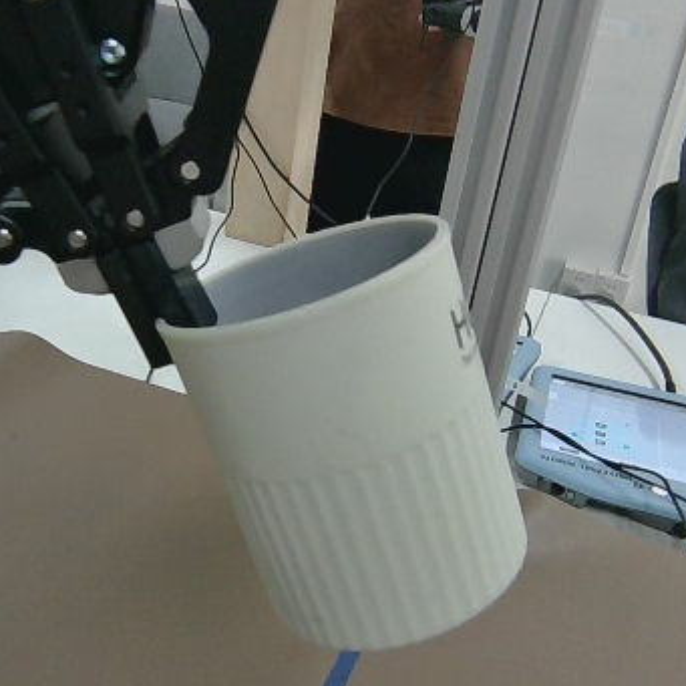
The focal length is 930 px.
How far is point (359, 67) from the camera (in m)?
1.58
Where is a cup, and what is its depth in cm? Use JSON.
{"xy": [334, 379], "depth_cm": 21.2}
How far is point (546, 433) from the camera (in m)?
0.88
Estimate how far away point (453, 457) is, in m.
0.23
